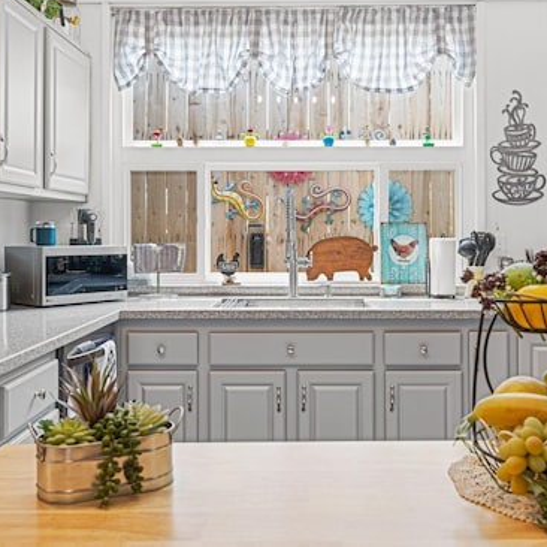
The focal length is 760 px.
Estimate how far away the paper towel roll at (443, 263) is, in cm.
384.0
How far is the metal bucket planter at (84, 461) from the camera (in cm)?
115.5
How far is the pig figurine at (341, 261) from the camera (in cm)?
409.4
